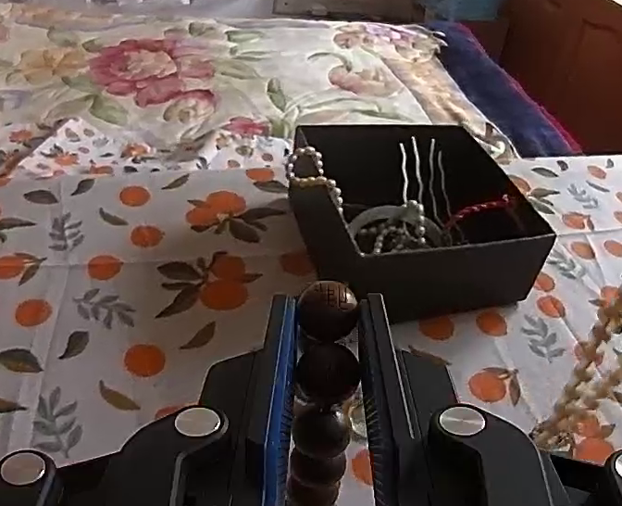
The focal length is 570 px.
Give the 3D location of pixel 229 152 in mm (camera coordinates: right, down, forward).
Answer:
(-133, -160, 903)

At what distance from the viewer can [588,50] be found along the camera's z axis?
1573 mm

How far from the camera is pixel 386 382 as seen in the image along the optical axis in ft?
0.305

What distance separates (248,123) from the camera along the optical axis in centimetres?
99.0

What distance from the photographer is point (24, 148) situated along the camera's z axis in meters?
0.824

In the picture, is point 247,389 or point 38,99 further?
point 38,99

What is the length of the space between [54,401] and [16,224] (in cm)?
13.9

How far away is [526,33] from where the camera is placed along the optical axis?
183.1cm

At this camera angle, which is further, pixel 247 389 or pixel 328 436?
pixel 328 436

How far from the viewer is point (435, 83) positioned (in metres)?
1.280

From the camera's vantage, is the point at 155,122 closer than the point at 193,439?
No

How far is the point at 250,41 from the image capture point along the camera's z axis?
4.168 ft

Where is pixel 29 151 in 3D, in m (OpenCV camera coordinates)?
(-0.452, -0.149, 0.822)

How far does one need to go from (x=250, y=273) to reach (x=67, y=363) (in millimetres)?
121

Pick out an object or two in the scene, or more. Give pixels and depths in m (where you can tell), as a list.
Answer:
- orange-print cloth (71, 309): 0.296 m
- black open jewelry box (449, 271): 0.303 m
- dark wooden bead bracelet (324, 416)
- floral bed (143, 77): 1.081 m

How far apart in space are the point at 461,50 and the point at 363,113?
20.21 inches

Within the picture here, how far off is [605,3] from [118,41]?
1.417 meters

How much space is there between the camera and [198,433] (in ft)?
0.265
